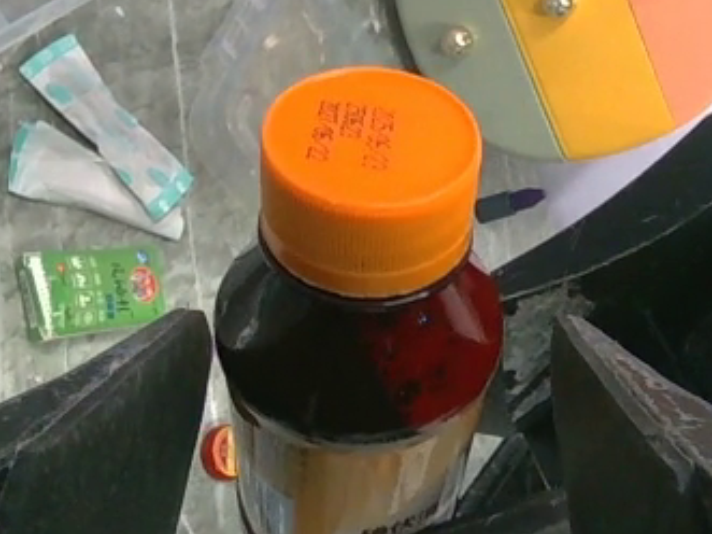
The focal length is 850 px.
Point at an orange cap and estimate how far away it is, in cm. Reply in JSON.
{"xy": [366, 147], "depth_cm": 10.6}
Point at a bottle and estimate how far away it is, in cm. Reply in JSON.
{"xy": [358, 321], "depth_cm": 11.6}
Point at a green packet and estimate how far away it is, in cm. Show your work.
Position in the image: (76, 289)
Endpoints: (22, 297), (159, 285)
Size in the image = √((159 − 22)² + (297 − 285)²) = 138 px
Real size ≈ 5.7 cm
Distance from the camera = focal length × real size / size in the image = 850 × 5.7 / 138 = 35.1 cm
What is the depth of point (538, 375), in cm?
20.7
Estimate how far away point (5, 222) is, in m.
0.334
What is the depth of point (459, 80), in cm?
61.0
